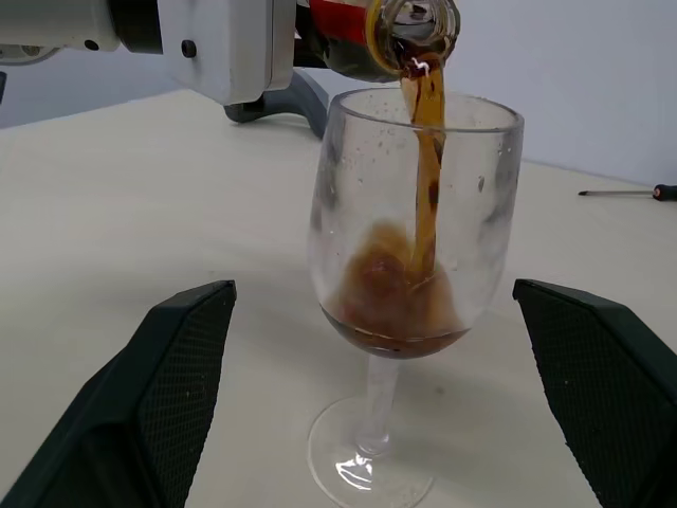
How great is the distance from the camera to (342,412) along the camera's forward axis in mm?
237

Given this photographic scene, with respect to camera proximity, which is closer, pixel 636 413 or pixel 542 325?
pixel 636 413

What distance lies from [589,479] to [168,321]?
8.1 cm

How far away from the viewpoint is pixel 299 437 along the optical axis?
22.4cm

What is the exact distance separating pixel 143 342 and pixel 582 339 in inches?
3.05

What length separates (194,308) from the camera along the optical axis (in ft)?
0.254

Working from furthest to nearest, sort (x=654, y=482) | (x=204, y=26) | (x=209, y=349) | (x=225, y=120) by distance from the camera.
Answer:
(x=225, y=120)
(x=204, y=26)
(x=209, y=349)
(x=654, y=482)

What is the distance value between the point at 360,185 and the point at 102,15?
120mm

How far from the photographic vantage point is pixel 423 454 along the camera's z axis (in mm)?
218

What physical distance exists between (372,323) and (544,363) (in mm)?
67

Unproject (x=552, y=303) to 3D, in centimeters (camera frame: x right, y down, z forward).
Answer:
(4.6, 1.1, 8.8)

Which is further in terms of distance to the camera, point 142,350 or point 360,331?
point 360,331

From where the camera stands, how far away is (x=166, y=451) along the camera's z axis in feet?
0.208

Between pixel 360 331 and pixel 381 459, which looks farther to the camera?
pixel 381 459

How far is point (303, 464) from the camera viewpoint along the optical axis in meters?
0.212

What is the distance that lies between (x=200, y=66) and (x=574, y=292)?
12.6 cm

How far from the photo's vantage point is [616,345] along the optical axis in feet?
0.222

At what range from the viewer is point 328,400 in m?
0.243

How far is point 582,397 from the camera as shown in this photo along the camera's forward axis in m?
0.076

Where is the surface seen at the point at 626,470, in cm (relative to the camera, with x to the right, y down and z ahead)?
(4.6, 3.4, 6.5)

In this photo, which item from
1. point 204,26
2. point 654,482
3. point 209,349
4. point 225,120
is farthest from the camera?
point 225,120

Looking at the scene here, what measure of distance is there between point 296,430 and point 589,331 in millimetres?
186

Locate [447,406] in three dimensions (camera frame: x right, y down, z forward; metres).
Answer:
(0.066, 0.089, 0.239)
